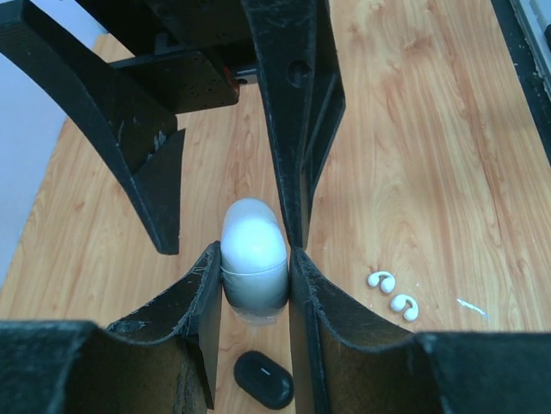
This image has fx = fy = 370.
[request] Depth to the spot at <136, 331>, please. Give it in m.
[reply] Maybe 0.068m.
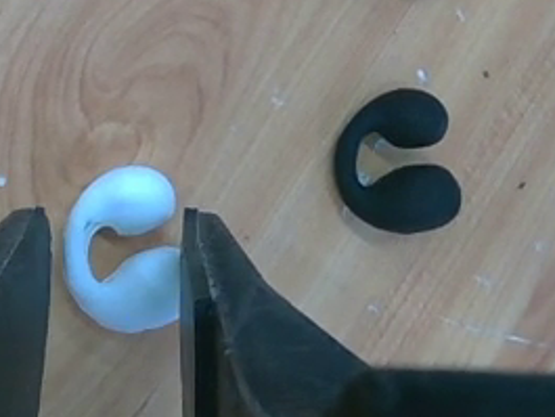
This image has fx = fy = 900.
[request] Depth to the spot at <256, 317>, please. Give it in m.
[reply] Maybe 0.099m.
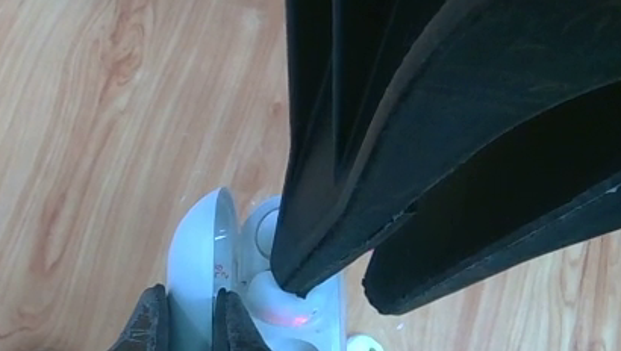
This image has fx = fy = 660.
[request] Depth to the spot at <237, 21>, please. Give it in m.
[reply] Maybe 0.430m.
